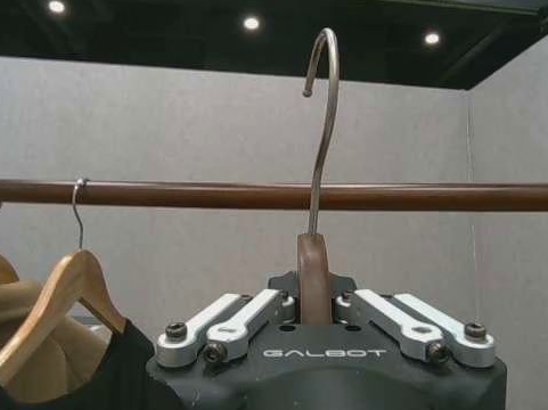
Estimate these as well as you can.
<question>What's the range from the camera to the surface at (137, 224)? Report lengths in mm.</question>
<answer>The camera is 1670 mm from the surface at (137, 224).</answer>
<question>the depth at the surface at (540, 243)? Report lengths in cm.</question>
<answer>It's roughly 156 cm from the lens.</answer>
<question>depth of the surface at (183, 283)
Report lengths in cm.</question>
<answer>182 cm, roughly.</answer>
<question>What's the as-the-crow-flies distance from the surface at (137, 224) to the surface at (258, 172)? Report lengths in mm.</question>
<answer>Somewhere around 491 mm.</answer>
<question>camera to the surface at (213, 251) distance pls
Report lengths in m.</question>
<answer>Approximately 1.84 m.</answer>
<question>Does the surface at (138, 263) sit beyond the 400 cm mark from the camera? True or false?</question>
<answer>False</answer>
